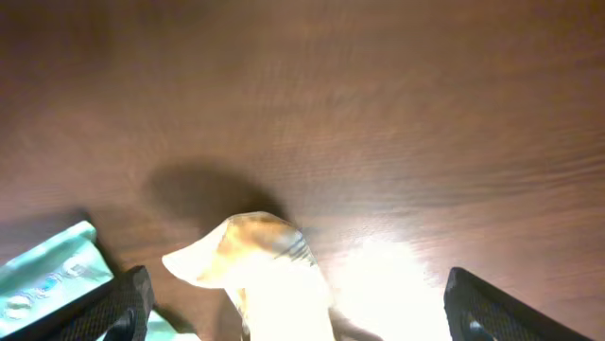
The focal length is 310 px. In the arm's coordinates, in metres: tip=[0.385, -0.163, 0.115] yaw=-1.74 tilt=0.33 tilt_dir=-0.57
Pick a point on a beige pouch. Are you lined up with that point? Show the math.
Beige pouch: pixel (255, 256)
Going straight down, the gripper lands at: (277, 197)
Error right in the image ≈ -0.014 m
Error up in the image ≈ -0.023 m
Image right, in the arm's axes = (cos(yaw), sin(yaw)) = (cos(-1.74), sin(-1.74)) = (-0.168, -0.986)
Image up, in the arm's axes = (-sin(yaw), cos(yaw)) = (0.986, -0.168)
Move = error right × image right + error up × image up = -0.014 × (-0.168, -0.986) + (-0.023) × (0.986, -0.168) = (-0.020, 0.018) m
Target = tip + move = (0.385, -0.163) + (-0.020, 0.018) = (0.365, -0.145) m
Length of the move = √((-0.020)² + 0.018²) = 0.027 m
Lined up (within 0.02 m)? 0.027 ≥ 0.02, so no
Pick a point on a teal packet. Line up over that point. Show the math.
Teal packet: pixel (47, 275)
Going straight down, the gripper lands at: (277, 197)
Error right in the image ≈ -0.134 m
Error up in the image ≈ -0.037 m
Image right, in the arm's axes = (cos(yaw), sin(yaw)) = (cos(-1.74), sin(-1.74)) = (-0.168, -0.986)
Image up, in the arm's axes = (-sin(yaw), cos(yaw)) = (0.986, -0.168)
Move = error right × image right + error up × image up = -0.134 × (-0.168, -0.986) + (-0.037) × (0.986, -0.168) = (-0.014, 0.138) m
Target = tip + move = (0.385, -0.163) + (-0.014, 0.138) = (0.371, -0.025) m
Length of the move = √((-0.014)² + 0.138²) = 0.139 m
Already lined up (within 0.02 m)? 0.139 ≥ 0.02, so no
